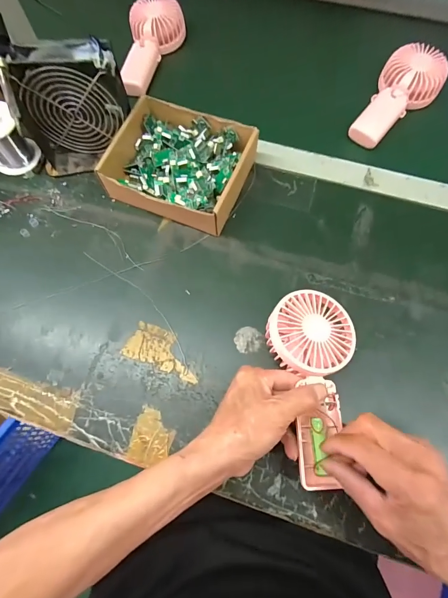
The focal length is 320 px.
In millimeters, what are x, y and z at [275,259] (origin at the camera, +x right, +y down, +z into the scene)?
(65, -50, 405)

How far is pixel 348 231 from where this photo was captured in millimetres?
415

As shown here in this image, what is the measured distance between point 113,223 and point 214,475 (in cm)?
32.1

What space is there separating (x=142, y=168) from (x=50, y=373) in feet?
0.92

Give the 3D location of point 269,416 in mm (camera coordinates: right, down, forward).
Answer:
(38, 99, 269)

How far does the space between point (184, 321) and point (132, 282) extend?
8.2cm

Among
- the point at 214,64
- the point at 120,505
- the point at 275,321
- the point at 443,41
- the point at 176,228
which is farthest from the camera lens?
the point at 214,64

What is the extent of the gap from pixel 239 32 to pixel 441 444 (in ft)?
2.76

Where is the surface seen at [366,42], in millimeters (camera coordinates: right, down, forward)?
(272, -488, 613)

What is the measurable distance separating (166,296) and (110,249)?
0.10 metres

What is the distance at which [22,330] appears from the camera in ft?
1.25

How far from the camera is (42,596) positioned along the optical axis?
0.22 m

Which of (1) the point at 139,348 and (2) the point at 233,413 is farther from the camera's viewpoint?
(1) the point at 139,348

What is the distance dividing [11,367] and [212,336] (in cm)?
23.1

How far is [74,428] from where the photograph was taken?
341 millimetres

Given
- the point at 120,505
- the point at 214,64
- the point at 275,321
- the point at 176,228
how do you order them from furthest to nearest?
the point at 214,64
the point at 176,228
the point at 275,321
the point at 120,505

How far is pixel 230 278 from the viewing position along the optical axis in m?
0.39

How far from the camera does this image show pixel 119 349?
371 millimetres

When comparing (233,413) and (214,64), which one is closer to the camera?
(233,413)

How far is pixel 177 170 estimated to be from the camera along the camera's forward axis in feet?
1.38

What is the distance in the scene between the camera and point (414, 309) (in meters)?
0.38

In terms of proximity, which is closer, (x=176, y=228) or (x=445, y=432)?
(x=445, y=432)

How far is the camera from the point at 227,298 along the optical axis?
38.8 cm
